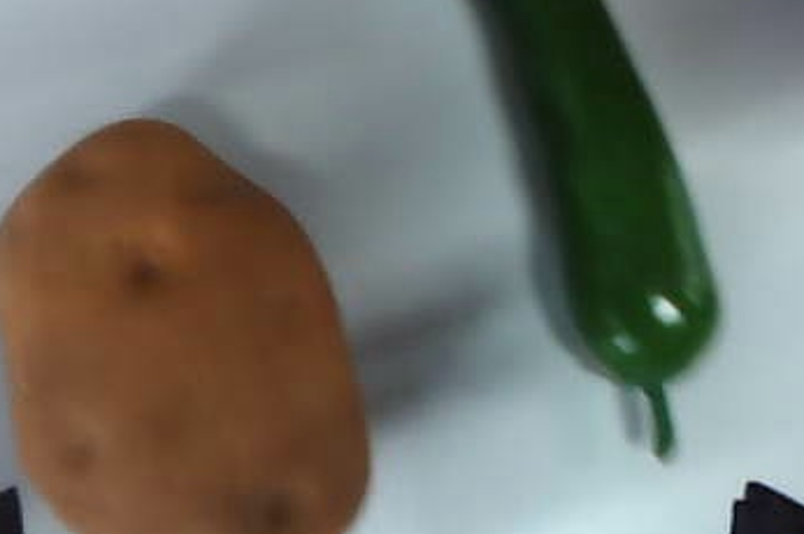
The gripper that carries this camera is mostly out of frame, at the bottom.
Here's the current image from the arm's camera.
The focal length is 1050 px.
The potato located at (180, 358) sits 2 inches from the gripper's fingertips.
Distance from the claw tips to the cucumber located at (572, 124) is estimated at 5 inches.
